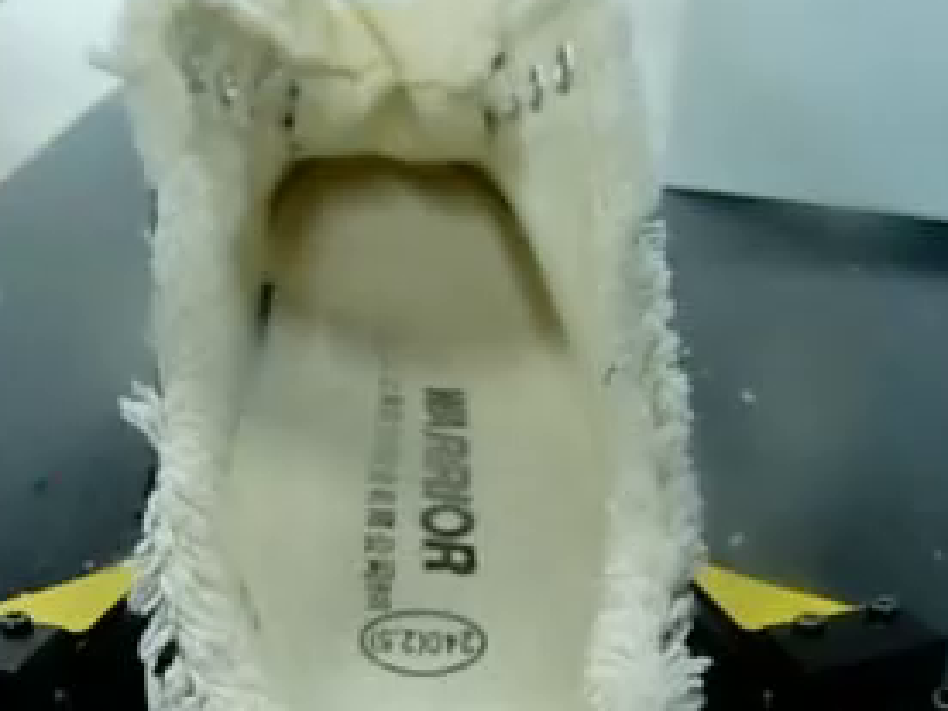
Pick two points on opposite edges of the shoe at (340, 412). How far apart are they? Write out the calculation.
Physical size ≈ 7.0 cm
Edge pixels: (148, 433), (681, 376)
Size in the image = √((681 − 148)² + (433 − 376)²) = 536 px
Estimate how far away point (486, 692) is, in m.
0.09
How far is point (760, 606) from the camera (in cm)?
8.4
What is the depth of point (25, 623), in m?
0.07
